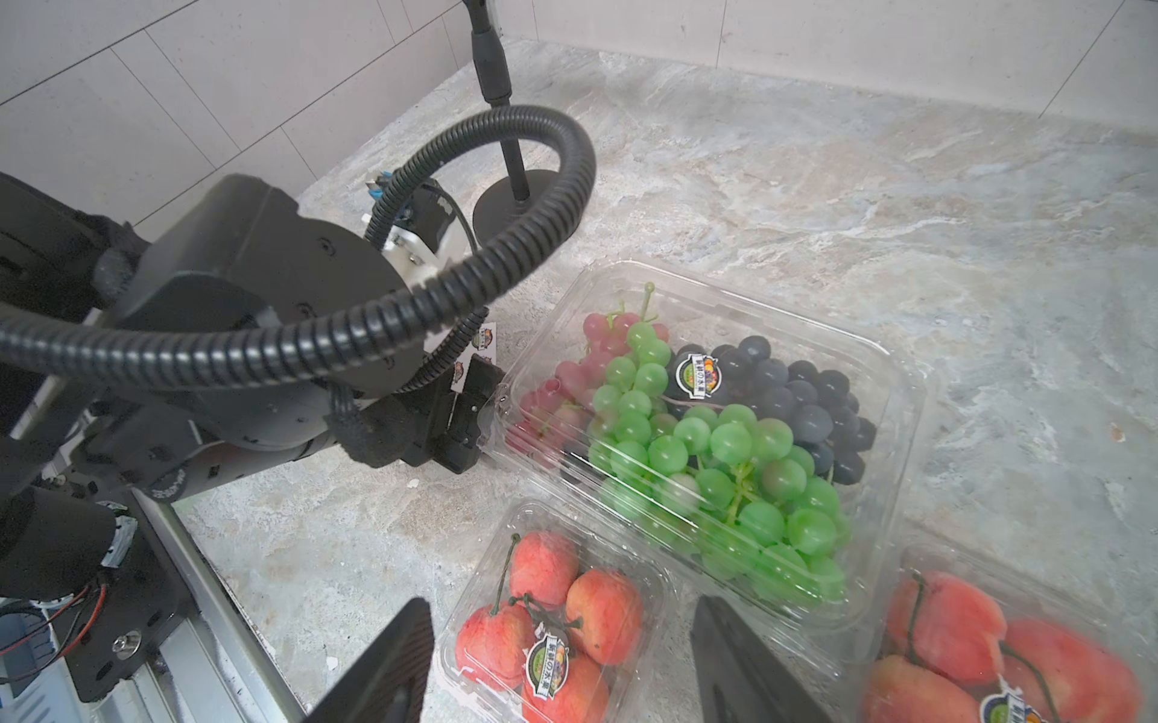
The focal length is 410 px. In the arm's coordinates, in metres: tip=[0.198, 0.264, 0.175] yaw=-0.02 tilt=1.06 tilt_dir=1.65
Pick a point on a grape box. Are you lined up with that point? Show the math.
Grape box: pixel (713, 438)
Spot straight below the gripper: (609, 648)
Gap right in the picture: about 0.059 m
Gap up in the picture: about 0.080 m
Picture right, in the arm's axes = (cos(yaw), sin(yaw)) = (cos(-0.02), sin(-0.02)) = (1.000, -0.020)
Picture up, in the arm's axes = (-sin(yaw), cos(yaw)) = (0.020, 1.000)
Move = gap right * picture right + gap up * picture up = 0.059 * (1.000, -0.020) + 0.080 * (0.020, 1.000) = (0.061, 0.079) m
New position = tip + move = (0.198, 0.264) + (0.061, 0.079) = (0.259, 0.343) m
Length of the move = sqrt(0.061^2 + 0.079^2) = 0.100 m
Lined up (within 0.02 m)? 0.100 >= 0.02, so no
